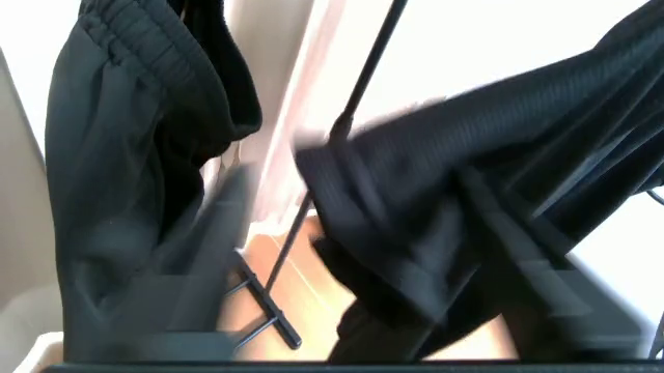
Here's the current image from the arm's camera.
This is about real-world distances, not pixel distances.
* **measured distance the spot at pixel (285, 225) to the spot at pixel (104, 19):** 123.1 centimetres
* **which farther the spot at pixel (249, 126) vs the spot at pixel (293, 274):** The spot at pixel (293, 274)
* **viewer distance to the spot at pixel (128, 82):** 16.8 centimetres
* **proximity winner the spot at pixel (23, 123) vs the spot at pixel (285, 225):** The spot at pixel (23, 123)
